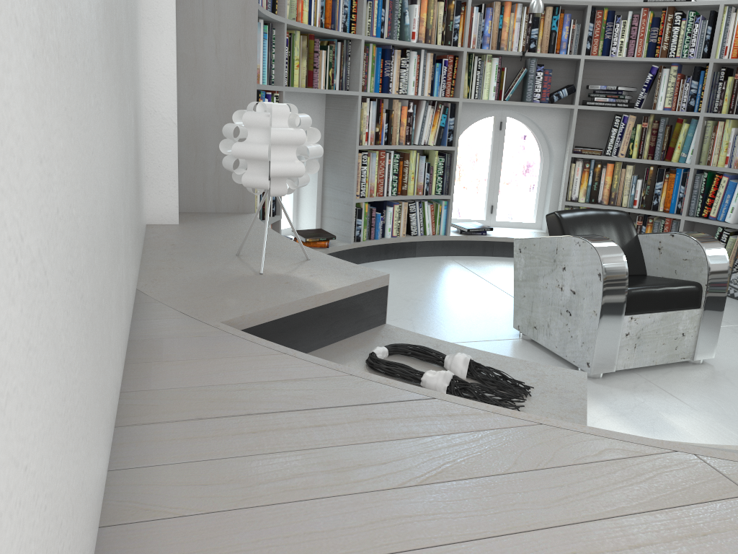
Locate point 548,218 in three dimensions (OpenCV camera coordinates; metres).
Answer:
(1.00, -0.22, 3.55)

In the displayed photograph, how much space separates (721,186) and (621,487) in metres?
4.39

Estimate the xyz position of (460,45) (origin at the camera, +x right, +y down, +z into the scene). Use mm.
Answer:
(713, -1644, 4959)

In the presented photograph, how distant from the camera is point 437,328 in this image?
143 inches

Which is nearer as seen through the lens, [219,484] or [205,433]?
[219,484]

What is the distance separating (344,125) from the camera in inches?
184

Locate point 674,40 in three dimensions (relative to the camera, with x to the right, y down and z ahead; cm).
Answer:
(227, -161, 474)

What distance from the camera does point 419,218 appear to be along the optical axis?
5.19 meters

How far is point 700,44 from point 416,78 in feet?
6.81

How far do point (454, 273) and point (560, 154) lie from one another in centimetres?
159

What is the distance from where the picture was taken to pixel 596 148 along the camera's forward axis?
527 cm

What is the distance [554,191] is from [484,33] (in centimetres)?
150

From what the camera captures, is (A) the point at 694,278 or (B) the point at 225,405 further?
(A) the point at 694,278

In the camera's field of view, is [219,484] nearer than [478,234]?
Yes

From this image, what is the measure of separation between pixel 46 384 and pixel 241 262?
5.34ft

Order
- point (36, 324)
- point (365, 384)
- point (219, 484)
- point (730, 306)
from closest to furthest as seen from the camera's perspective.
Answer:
1. point (36, 324)
2. point (219, 484)
3. point (365, 384)
4. point (730, 306)

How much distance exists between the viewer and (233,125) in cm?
197

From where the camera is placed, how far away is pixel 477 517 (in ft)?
2.93

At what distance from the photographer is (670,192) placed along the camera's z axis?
16.2 ft

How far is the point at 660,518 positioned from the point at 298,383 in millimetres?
674

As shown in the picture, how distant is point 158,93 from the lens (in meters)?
2.51

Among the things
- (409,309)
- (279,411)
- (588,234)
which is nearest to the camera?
(279,411)

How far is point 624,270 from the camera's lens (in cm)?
298
